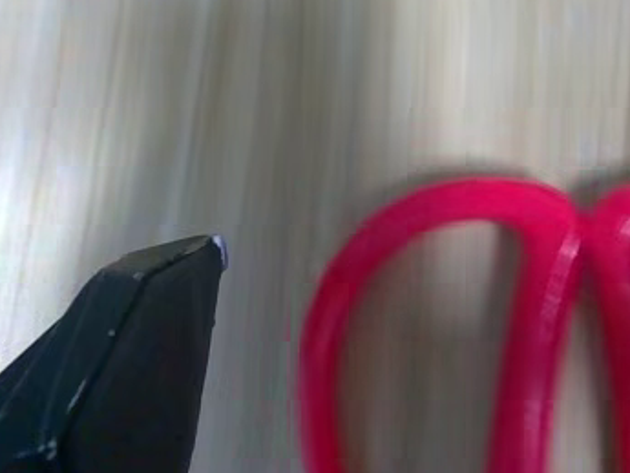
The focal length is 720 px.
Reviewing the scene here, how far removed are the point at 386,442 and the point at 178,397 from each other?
1.57 inches

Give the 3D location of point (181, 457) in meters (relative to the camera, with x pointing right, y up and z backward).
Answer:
(-0.015, -0.026, -0.088)

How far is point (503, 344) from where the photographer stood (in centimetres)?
10.9

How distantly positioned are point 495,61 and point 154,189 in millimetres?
67

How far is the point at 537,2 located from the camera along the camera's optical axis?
116 mm

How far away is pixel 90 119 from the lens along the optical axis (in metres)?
0.15

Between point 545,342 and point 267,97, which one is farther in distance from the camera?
point 267,97

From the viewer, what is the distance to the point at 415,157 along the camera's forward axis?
12.1 cm

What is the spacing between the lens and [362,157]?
0.409ft

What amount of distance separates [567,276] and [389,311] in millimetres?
29

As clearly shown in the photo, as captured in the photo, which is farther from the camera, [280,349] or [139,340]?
[280,349]

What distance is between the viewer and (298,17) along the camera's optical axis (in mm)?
133

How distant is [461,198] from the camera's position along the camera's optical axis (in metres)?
0.11

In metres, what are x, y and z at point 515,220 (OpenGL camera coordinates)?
(0.030, 0.002, -0.107)

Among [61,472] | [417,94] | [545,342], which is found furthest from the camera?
[417,94]

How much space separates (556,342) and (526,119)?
37 millimetres

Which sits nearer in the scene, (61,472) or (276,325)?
(61,472)

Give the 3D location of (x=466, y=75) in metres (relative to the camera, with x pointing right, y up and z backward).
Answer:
(0.025, 0.027, -0.119)

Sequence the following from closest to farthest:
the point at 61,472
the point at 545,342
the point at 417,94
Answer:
the point at 61,472, the point at 545,342, the point at 417,94

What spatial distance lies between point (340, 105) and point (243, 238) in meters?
0.03

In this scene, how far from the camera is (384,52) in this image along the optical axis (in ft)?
0.41

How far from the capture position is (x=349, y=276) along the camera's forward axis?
11.6 centimetres

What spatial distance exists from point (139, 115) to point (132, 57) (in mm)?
12
